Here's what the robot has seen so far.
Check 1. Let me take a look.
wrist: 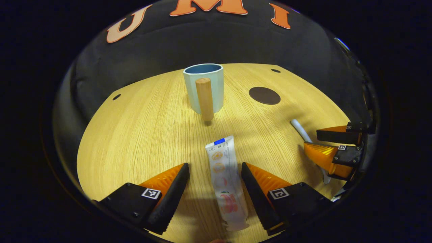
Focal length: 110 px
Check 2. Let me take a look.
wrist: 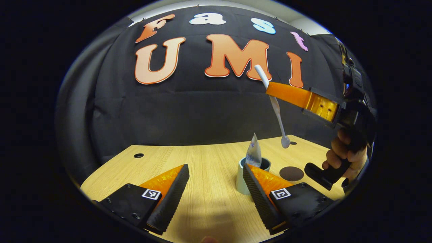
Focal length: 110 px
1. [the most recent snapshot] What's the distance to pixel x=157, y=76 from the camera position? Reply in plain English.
It's roughly 487 millimeters from the lens.
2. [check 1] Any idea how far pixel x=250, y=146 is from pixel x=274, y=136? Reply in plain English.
Looks like 57 millimeters.
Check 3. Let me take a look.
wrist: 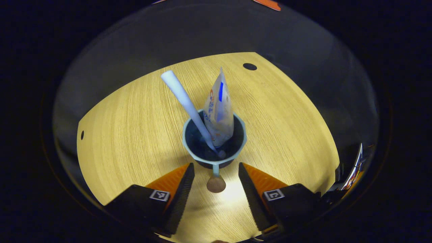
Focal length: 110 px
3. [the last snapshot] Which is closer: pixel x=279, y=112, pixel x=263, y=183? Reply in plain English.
Looks like pixel x=263, y=183.
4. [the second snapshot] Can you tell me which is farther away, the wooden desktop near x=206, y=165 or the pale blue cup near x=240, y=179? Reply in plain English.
The wooden desktop is further away.
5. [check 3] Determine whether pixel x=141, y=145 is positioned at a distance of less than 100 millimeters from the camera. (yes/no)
no
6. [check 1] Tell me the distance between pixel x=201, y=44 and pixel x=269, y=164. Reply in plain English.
That's roughly 641 millimeters.
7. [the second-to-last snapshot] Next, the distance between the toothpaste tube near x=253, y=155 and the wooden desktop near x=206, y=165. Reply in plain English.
My estimate is 250 millimeters.
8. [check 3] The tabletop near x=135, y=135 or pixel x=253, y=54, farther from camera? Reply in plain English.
It would be pixel x=253, y=54.
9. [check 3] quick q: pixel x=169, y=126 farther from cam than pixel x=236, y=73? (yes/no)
no
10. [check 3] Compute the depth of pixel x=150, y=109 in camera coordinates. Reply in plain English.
281 millimeters or so.
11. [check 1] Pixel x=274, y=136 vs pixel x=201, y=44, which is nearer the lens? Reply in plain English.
Pixel x=274, y=136 is closer.
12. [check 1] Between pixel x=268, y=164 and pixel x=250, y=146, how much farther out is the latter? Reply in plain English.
About 26 millimeters.
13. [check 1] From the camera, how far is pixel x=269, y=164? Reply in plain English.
Somewhere near 154 millimeters.
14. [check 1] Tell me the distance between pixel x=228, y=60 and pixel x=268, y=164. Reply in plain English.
About 620 millimeters, straight-line.
